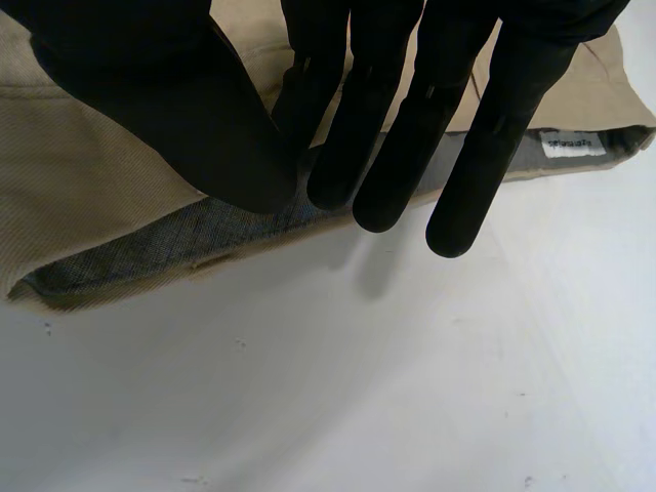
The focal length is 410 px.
[request] distance from the spot at pixel (x=241, y=460) to the spot at pixel (x=484, y=364)?
[a] 6 cm
[b] 4 cm
[c] 18 cm
[d] 11 cm
[reply] d
[request] Please compute the straight-line distance between the spot at pixel (x=353, y=320) and the spot at pixel (x=172, y=436).
[a] 7 cm
[b] 10 cm
[reply] a
[request] Estimate how far from the lens the spot at pixel (x=388, y=270) is.
[a] 10 cm
[b] 42 cm
[c] 26 cm
[d] 16 cm
[reply] d
[request] distance camera the spot at pixel (x=484, y=364)
[a] 57 cm
[b] 17 cm
[c] 31 cm
[d] 104 cm
[reply] b
[request] Determine whether the spot at pixel (x=172, y=436) is located at a distance greater than 20 cm from the camera.
[a] No
[b] Yes
[reply] a
[request] Of the spot at pixel (x=353, y=320) and the spot at pixel (x=589, y=205), which lies nearer to the camera?
[a] the spot at pixel (x=589, y=205)
[b] the spot at pixel (x=353, y=320)
[reply] b
[request] How far from the camera would you say the spot at pixel (x=620, y=438) is?
[a] 28 cm
[b] 14 cm
[c] 20 cm
[d] 10 cm
[reply] c
[request] Could you estimate how far the spot at pixel (x=241, y=460) is from the camera?
[a] 12 cm
[b] 3 cm
[c] 1 cm
[d] 6 cm
[reply] a
